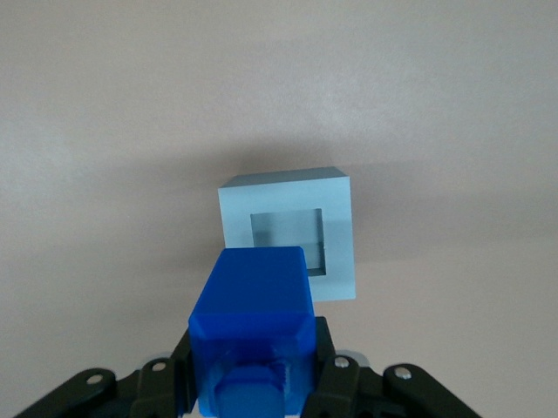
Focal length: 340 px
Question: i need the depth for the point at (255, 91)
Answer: 0.291 m

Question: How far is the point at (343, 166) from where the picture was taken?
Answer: 0.303 m

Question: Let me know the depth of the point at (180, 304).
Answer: 0.335 m

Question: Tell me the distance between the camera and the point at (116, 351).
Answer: 0.348 m

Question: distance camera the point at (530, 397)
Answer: 0.348 m

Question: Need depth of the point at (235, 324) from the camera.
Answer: 0.116 m

